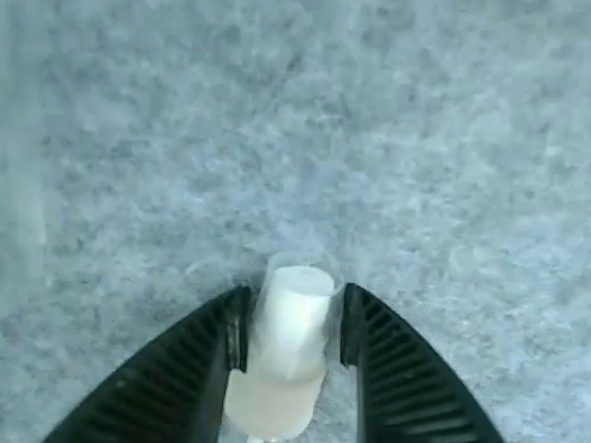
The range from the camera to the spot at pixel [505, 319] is 126 mm.
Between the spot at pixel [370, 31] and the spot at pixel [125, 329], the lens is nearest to the spot at pixel [370, 31].
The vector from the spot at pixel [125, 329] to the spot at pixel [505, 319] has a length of 98 mm.
